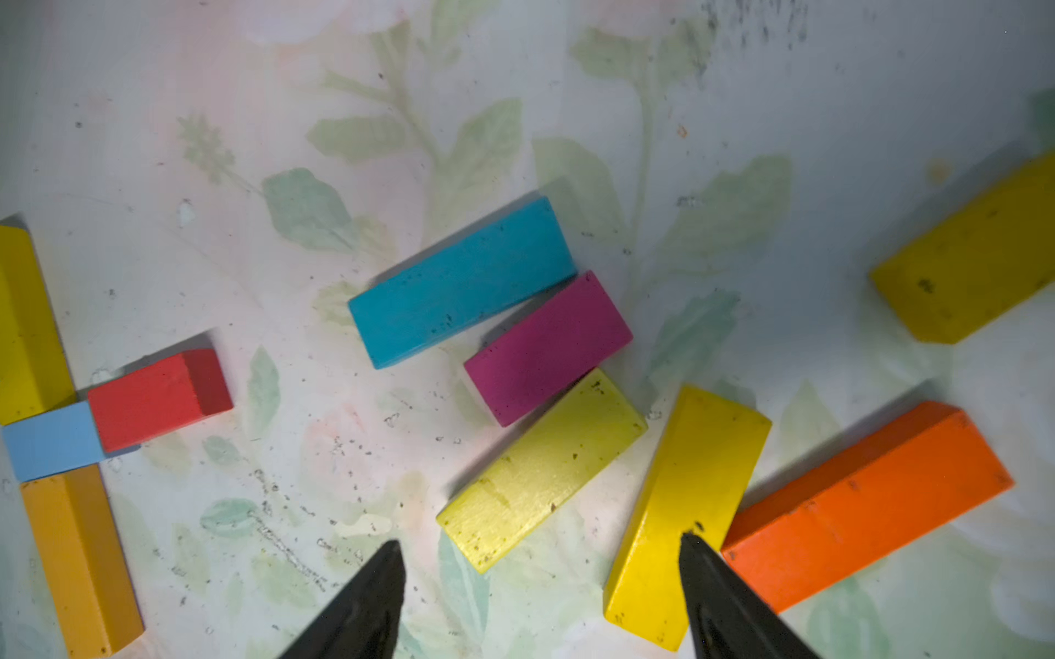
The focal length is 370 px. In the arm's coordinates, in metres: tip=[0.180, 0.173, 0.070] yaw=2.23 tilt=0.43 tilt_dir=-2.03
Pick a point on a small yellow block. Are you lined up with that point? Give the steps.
Small yellow block: at (591, 424)
Going straight down, the gripper lands at: (556, 470)
Gap right in the image ~ 0.013 m
Gap up in the image ~ 0.017 m
Image right, in the arm's axes = (cos(yaw), sin(yaw)) = (cos(2.23), sin(2.23)) = (-0.612, 0.790)
Image up, in the arm's axes = (-sin(yaw), cos(yaw)) = (-0.790, -0.612)
Move = gap right * image right + gap up * image up = 0.013 * (-0.612, 0.790) + 0.017 * (-0.790, -0.612) = (-0.021, 0.000) m
Target = tip + move = (0.180, 0.173) + (-0.021, 0.000) = (0.159, 0.173) m
Length of the move = sqrt((-0.021)**2 + 0.000**2) = 0.021 m
Lined up (within 0.02 m)? 0.021 >= 0.02, so no
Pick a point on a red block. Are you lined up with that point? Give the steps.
Red block: at (173, 392)
Going straight down, the gripper lands at: (556, 470)
Gap right in the image ~ -0.174 m
Gap up in the image ~ 0.021 m
Image right, in the arm's axes = (cos(yaw), sin(yaw)) = (cos(2.23), sin(2.23)) = (-0.612, 0.790)
Image up, in the arm's axes = (-sin(yaw), cos(yaw)) = (-0.790, -0.612)
Move = gap right * image right + gap up * image up = -0.174 * (-0.612, 0.790) + 0.021 * (-0.790, -0.612) = (0.090, -0.150) m
Target = tip + move = (0.180, 0.173) + (0.090, -0.150) = (0.270, 0.023) m
Length of the move = sqrt(0.090**2 + (-0.150)**2) = 0.175 m
Lined up (within 0.02 m)? 0.175 >= 0.02, so no
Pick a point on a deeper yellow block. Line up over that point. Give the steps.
Deeper yellow block: at (709, 451)
Going straight down, the gripper lands at: (556, 470)
Gap right in the image ~ 0.054 m
Gap up in the image ~ 0.010 m
Image right, in the arm's axes = (cos(yaw), sin(yaw)) = (cos(2.23), sin(2.23)) = (-0.612, 0.790)
Image up, in the arm's axes = (-sin(yaw), cos(yaw)) = (-0.790, -0.612)
Move = gap right * image right + gap up * image up = 0.054 * (-0.612, 0.790) + 0.010 * (-0.790, -0.612) = (-0.041, 0.037) m
Target = tip + move = (0.180, 0.173) + (-0.041, 0.037) = (0.139, 0.210) m
Length of the move = sqrt((-0.041)**2 + 0.037**2) = 0.055 m
Lined up before moving (within 0.02 m)? 0.055 >= 0.02, so no
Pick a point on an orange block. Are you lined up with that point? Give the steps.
Orange block: at (925, 470)
Going straight down, the gripper lands at: (556, 470)
Gap right in the image ~ 0.122 m
Gap up in the image ~ 0.008 m
Image right, in the arm's axes = (cos(yaw), sin(yaw)) = (cos(2.23), sin(2.23)) = (-0.612, 0.790)
Image up, in the arm's axes = (-sin(yaw), cos(yaw)) = (-0.790, -0.612)
Move = gap right * image right + gap up * image up = 0.122 * (-0.612, 0.790) + 0.008 * (-0.790, -0.612) = (-0.081, 0.091) m
Target = tip + move = (0.180, 0.173) + (-0.081, 0.091) = (0.099, 0.264) m
Length of the move = sqrt((-0.081)**2 + 0.091**2) = 0.122 m
Lined up (within 0.02 m)? 0.122 >= 0.02, so no
